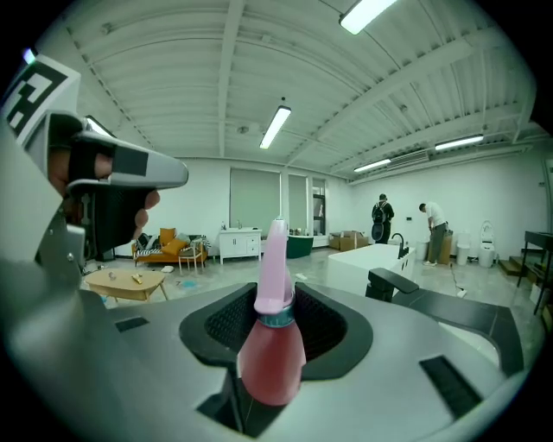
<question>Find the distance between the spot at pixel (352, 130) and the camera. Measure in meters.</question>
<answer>2.204 meters</answer>
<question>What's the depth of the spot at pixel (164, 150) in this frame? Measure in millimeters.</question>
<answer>2523 millimeters</answer>
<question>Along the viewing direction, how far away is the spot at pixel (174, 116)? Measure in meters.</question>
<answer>1.574 meters</answer>
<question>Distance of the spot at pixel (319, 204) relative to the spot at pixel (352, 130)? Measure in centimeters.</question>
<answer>282.6 centimeters</answer>
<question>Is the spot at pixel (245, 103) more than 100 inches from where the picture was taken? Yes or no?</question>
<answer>No</answer>
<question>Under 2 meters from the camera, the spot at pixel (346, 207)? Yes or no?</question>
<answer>No</answer>
